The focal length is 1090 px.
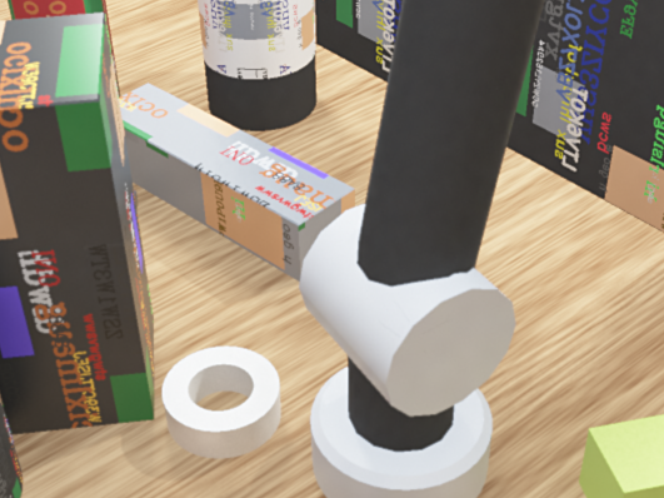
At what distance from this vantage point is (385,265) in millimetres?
414

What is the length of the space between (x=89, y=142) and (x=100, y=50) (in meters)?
0.04

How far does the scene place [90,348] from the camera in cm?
49.6

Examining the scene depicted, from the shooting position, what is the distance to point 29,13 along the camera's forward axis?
66.4cm

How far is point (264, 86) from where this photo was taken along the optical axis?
0.71 metres

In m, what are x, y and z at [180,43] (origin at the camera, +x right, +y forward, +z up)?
(-0.116, 0.837, 0.158)

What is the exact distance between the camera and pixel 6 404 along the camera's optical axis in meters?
0.51

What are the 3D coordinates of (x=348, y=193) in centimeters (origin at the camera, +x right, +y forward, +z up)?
(0.9, 60.8, 3.1)

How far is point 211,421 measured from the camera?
1.655ft

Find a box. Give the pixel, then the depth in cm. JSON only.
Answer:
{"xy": [40, 215], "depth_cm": 44.8}

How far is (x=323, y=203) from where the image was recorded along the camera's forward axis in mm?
599

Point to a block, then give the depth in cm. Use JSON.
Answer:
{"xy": [640, 479], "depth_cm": 45.3}

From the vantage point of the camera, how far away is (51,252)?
46.0cm
